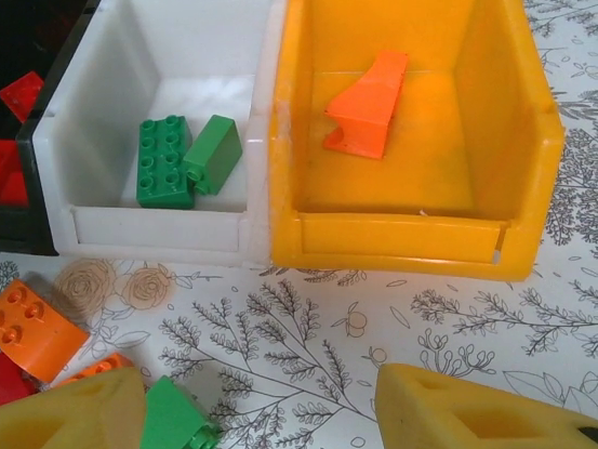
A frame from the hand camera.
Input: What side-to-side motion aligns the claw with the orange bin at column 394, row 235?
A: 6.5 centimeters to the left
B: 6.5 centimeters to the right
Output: B
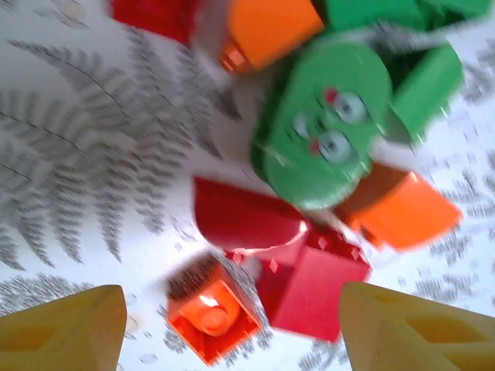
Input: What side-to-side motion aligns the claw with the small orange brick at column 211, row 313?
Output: 0.9 centimeters to the left
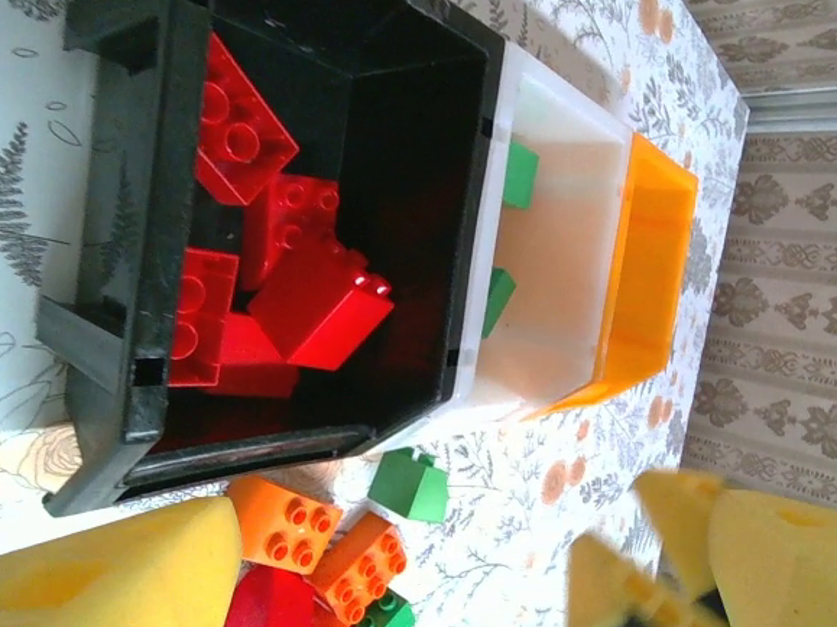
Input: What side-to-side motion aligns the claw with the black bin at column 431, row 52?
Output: 1.4 centimeters to the left
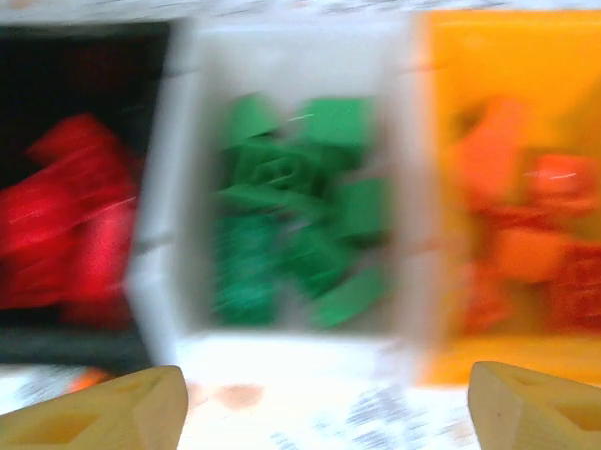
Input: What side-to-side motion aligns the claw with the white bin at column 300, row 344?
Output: 1.1 centimeters to the left
